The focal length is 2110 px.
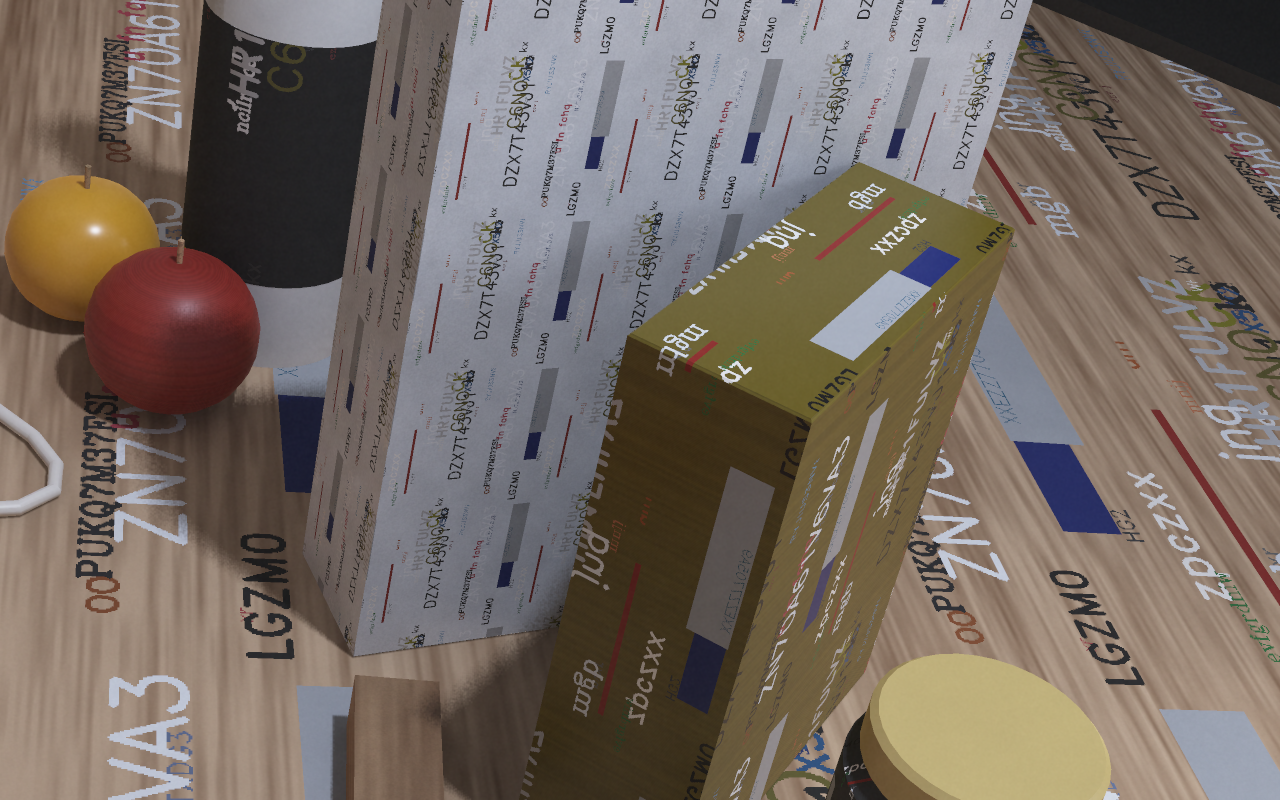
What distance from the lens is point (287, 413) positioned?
874 mm

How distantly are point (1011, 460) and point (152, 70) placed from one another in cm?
49.2

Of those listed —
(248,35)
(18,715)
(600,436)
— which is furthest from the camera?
(248,35)

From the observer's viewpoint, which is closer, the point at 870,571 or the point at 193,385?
the point at 870,571

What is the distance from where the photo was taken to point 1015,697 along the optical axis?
0.595 meters

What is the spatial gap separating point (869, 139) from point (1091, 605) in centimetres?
25.8

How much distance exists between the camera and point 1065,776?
571 mm

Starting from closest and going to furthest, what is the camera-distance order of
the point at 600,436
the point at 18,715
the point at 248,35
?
the point at 18,715, the point at 600,436, the point at 248,35

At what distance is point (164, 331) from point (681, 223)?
0.229 meters

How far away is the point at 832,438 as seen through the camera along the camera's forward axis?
60.5 centimetres

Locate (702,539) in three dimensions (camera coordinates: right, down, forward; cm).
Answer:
(1.8, 4.0, 61.2)

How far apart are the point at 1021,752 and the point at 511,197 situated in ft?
0.772

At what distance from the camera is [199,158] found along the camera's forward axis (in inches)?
33.94

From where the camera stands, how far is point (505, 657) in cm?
77.4

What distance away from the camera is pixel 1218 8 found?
148.6 centimetres

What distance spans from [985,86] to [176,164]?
1.504 feet

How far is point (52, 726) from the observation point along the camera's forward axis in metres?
0.699

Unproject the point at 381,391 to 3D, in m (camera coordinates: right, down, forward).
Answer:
(-0.087, -0.003, 0.708)

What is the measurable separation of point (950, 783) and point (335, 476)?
0.286m

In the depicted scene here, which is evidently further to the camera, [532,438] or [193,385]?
[193,385]

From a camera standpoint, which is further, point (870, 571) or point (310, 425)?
point (310, 425)

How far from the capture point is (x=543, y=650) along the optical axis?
781mm

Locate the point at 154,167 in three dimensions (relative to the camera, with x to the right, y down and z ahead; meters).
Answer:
(-0.235, -0.113, 1.023)
